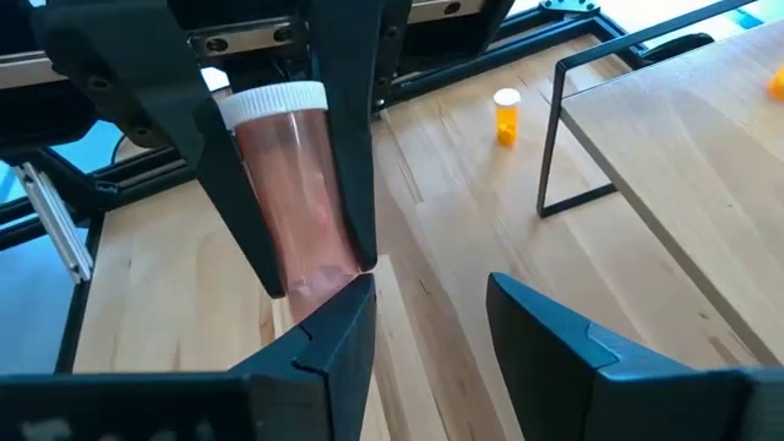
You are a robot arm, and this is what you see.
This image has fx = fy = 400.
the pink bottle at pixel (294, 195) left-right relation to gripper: left
